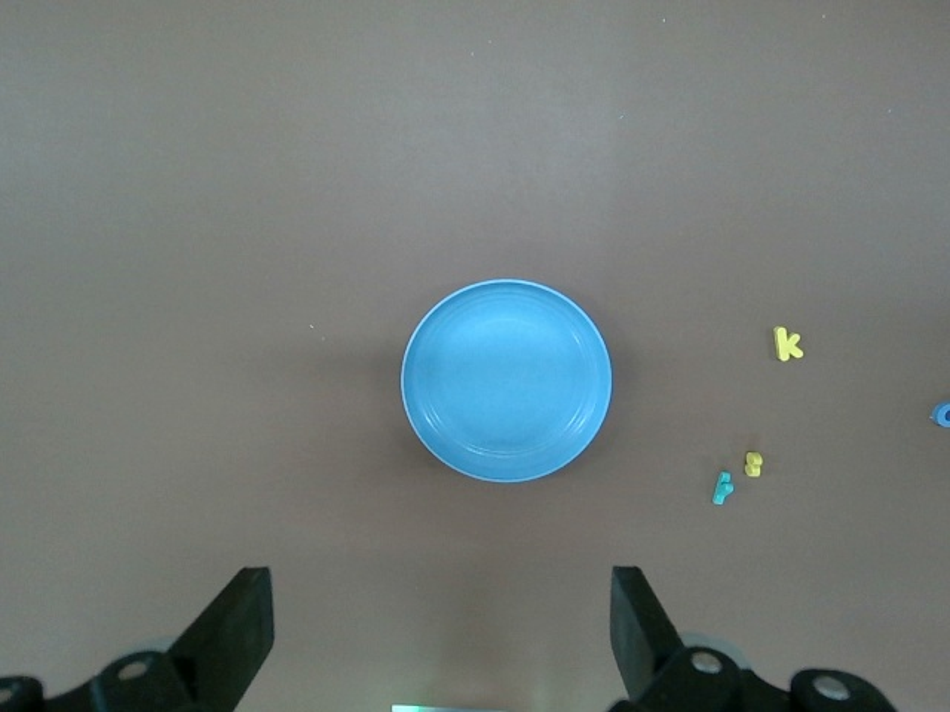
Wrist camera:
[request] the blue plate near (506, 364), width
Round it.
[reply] 20 cm
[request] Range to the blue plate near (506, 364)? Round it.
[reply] 56 cm
